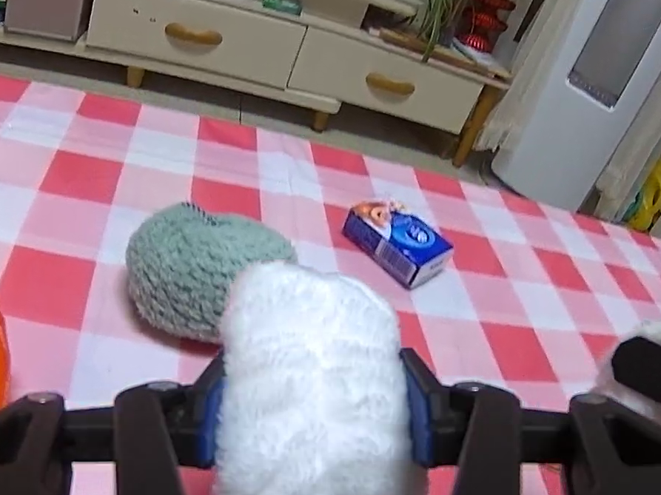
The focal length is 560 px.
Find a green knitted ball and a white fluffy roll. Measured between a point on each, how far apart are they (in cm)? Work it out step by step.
Green knitted ball: pixel (185, 256), depth ≈ 26.2 cm
White fluffy roll: pixel (313, 430), depth ≈ 10.6 cm
Difference across the image ≈ 7.0 cm
Depth difference = 26.2 - 10.6 = 15.6 cm
Distance = √(difference across the image² + depth difference²) = √(7.0² + 15.6²) = 17.1 cm
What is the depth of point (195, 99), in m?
1.39
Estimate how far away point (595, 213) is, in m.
1.55
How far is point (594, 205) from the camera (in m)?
1.54
